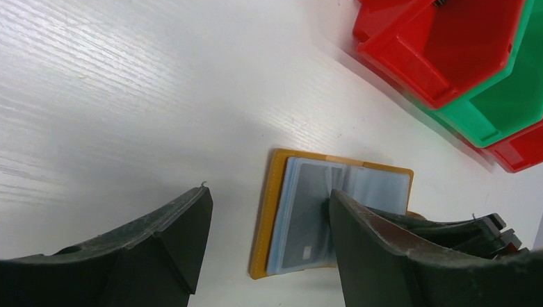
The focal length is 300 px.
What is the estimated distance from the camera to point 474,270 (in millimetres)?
40

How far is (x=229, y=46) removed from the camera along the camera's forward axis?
0.201m

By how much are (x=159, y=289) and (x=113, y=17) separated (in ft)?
0.477

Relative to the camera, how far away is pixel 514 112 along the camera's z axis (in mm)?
333

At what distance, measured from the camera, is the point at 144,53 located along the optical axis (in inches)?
6.88

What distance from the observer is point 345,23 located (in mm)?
252

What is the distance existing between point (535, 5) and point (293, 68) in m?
0.319

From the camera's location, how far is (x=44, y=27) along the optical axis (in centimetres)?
14.9

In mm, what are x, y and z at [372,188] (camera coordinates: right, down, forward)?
(97, 34, 285)

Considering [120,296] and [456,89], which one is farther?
[456,89]

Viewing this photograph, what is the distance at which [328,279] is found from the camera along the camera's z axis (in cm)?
28.6

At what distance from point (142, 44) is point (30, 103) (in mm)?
63

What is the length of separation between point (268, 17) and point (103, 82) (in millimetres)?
116

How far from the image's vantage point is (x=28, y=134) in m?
0.152

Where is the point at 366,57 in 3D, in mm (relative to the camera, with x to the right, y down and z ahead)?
(74, -75, 235)

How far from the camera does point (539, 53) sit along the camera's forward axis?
334mm

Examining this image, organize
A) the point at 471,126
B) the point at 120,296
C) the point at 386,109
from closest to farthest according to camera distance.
the point at 120,296
the point at 386,109
the point at 471,126

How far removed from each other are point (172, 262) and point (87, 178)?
0.326 ft

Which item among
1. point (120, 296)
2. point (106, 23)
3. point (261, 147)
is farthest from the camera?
point (261, 147)

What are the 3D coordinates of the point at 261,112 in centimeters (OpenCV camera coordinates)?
(-0.7, -3.0, 22.2)

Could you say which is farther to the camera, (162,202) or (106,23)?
(162,202)

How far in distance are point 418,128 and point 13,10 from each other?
0.341 m

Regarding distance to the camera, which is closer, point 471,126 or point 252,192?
point 252,192
